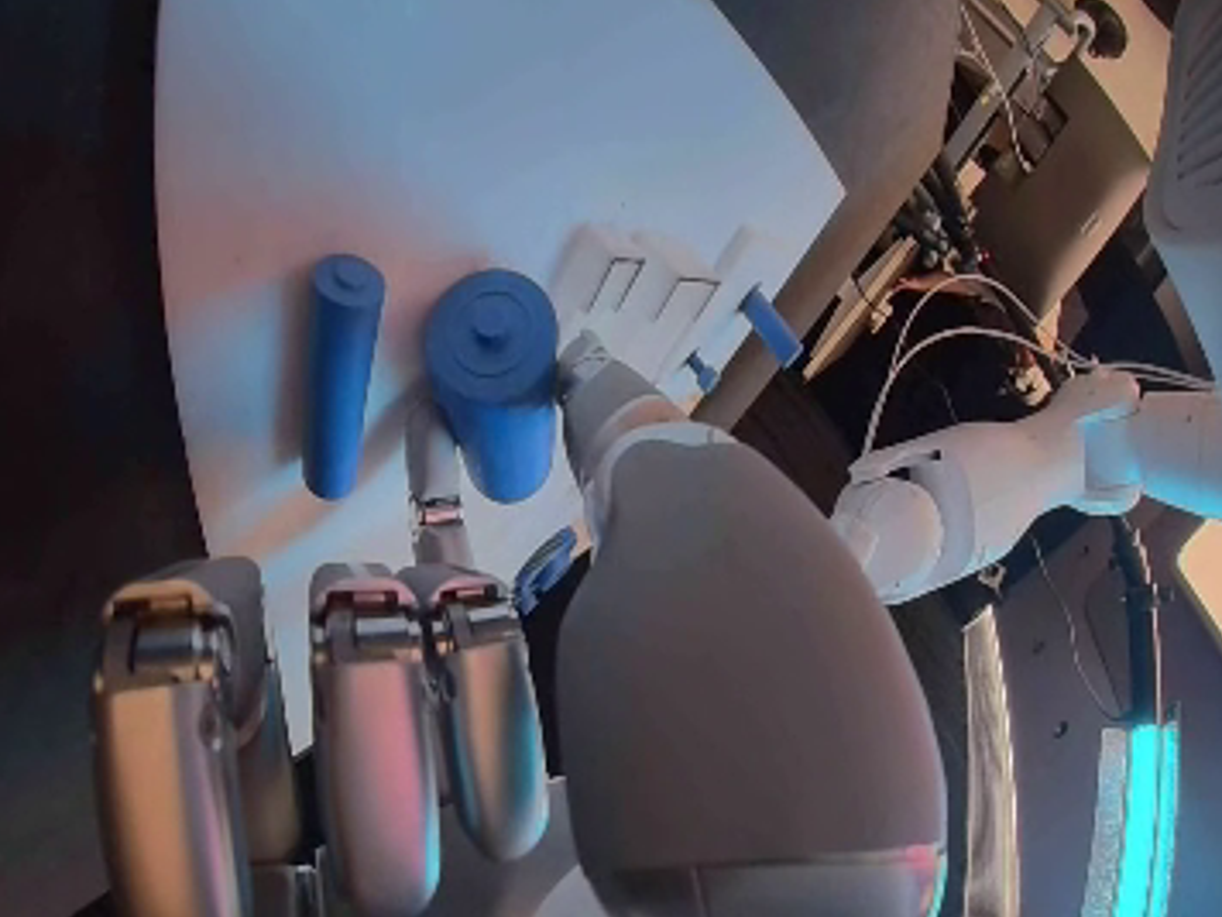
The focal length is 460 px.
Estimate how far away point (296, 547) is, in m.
0.134
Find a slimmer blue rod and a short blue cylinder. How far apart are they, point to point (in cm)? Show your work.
Slimmer blue rod: at (341, 369), depth ≈ 8.3 cm
Short blue cylinder: at (496, 365), depth ≈ 11.5 cm
Difference in the image plane ≈ 2.8 cm
Depth difference = 11.5 − 8.3 = 3.2 cm
Distance = √(difference in the image plane² + depth difference²) = √(2.8² + 3.2²) = 4.3 cm
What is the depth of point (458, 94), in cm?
7.3
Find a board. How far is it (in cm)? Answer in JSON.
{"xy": [461, 77], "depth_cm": 7.1}
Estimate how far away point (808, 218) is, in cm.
25.1
